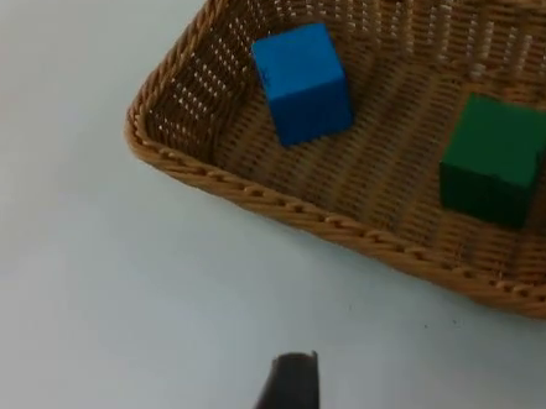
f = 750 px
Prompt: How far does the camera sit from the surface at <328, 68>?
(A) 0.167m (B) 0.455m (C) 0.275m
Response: (B)

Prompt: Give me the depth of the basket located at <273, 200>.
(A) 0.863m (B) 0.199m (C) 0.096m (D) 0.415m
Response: (D)

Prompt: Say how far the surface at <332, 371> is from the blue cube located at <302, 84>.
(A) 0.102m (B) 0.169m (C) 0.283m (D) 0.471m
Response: (B)

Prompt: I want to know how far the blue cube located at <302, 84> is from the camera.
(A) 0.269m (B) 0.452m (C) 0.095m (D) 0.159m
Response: (B)

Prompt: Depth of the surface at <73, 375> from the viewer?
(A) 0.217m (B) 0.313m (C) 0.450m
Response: (C)

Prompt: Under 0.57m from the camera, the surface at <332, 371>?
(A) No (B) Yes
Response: (B)

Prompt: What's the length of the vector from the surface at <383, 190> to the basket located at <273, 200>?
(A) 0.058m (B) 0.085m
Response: (B)

